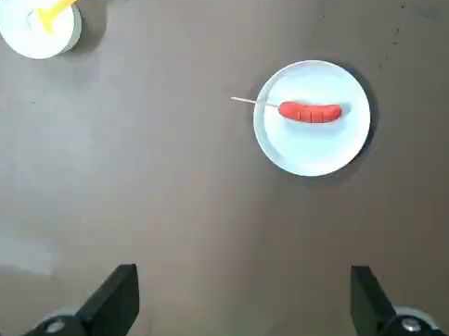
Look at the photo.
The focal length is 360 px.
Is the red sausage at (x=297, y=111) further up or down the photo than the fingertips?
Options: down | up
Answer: up
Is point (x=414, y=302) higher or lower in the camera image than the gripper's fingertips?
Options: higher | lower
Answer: lower
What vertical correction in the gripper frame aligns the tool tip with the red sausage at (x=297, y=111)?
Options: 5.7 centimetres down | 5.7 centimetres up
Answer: 5.7 centimetres up
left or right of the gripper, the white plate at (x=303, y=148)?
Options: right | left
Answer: right
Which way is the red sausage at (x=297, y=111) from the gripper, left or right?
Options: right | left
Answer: right
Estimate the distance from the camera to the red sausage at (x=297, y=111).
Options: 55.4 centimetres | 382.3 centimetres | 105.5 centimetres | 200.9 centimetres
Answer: 55.4 centimetres
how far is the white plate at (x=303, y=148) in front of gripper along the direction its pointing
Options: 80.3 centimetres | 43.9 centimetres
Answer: 43.9 centimetres
